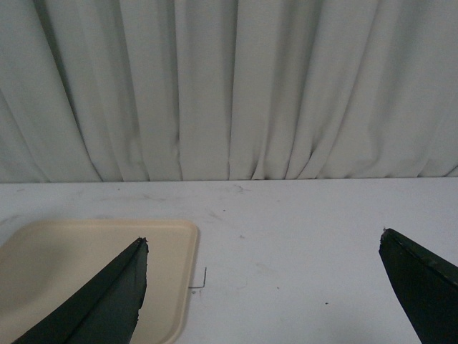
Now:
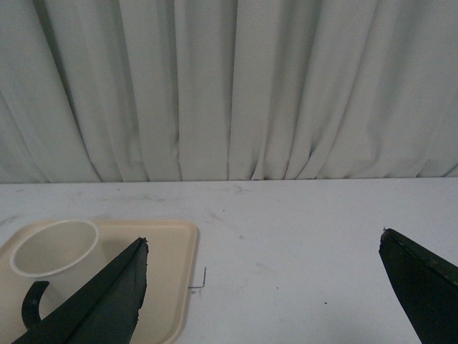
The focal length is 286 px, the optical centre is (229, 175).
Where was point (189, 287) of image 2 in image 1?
[190, 287]
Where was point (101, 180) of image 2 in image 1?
[101, 180]
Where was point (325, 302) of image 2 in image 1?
[326, 303]
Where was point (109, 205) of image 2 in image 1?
[109, 204]
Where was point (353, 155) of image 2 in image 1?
[354, 155]
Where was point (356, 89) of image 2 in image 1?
[357, 88]
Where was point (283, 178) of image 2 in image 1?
[284, 177]
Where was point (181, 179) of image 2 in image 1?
[181, 179]
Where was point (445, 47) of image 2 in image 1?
[447, 47]
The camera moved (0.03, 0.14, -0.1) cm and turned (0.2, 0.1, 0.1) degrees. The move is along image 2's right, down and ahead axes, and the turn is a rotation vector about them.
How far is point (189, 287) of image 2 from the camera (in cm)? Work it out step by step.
Match in image 1: (190, 287)
Lens distortion: small
With the camera's turn undone = (190, 287) rotated by (-0.2, -0.1, -0.1) degrees = (190, 288)
Disparity in x = 190 − 189 = 1 px, too small to triangulate
Depth ≈ 39.0 cm
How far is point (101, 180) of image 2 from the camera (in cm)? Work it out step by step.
Match in image 1: (101, 180)
Lens distortion: small
With the camera's turn undone = (101, 180) rotated by (-0.2, -0.1, -0.1) degrees = (100, 181)
Disparity in x = 100 − 101 = -1 px, too small to triangulate
Depth ≈ 62.8 cm
